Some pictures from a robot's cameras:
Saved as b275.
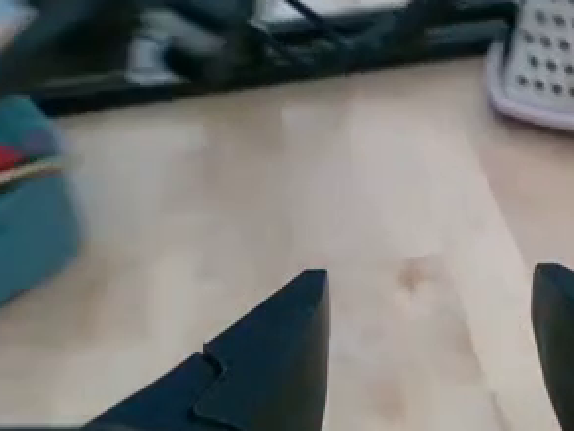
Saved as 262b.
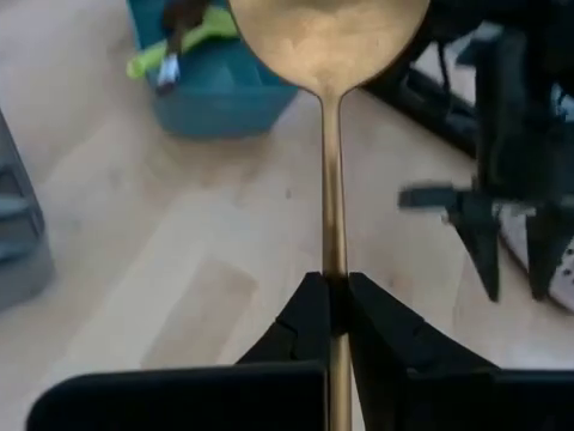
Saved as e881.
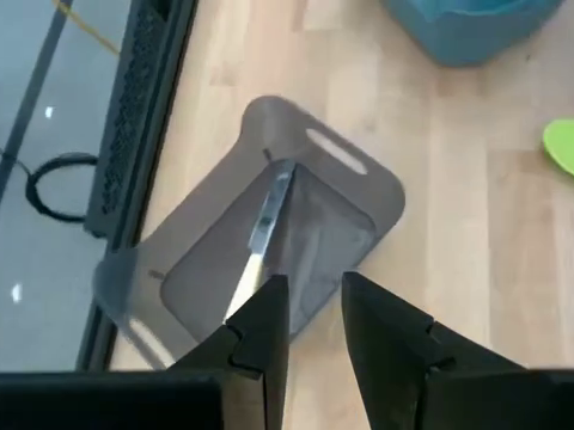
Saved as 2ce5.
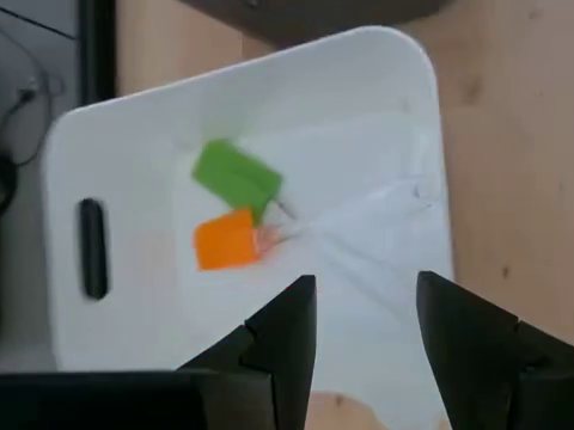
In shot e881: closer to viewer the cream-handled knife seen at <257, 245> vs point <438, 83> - The cream-handled knife seen at <257, 245>
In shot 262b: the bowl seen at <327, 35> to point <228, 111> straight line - 233 mm
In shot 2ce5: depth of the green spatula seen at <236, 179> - 258 mm
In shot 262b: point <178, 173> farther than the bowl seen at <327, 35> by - 230 mm
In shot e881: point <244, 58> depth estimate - 402 mm
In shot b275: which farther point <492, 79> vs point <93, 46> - Point <492, 79>
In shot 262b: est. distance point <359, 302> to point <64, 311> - 261 mm
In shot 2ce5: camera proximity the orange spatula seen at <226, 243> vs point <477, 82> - Point <477, 82>
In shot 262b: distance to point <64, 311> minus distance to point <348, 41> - 158 mm
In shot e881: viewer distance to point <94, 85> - 1488 mm
